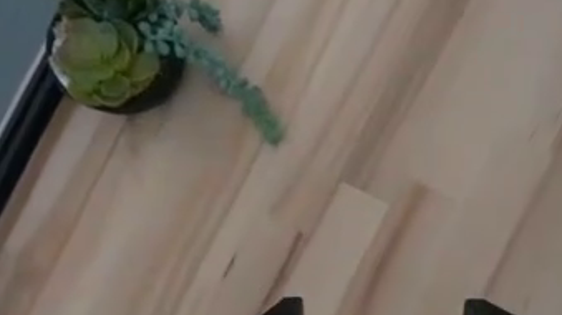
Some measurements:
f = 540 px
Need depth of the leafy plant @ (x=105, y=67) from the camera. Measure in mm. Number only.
374
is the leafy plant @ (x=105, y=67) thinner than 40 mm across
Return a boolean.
false
